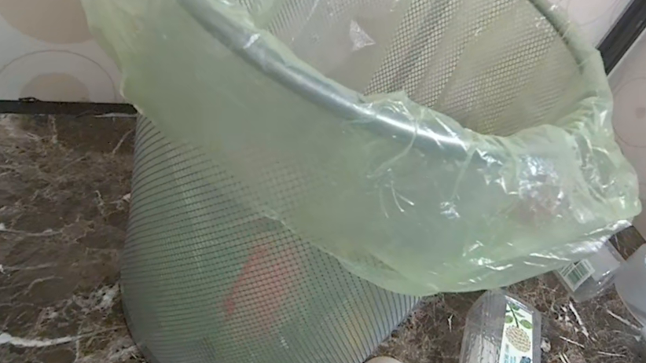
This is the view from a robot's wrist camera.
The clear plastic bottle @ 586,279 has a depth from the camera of 57.3 cm.
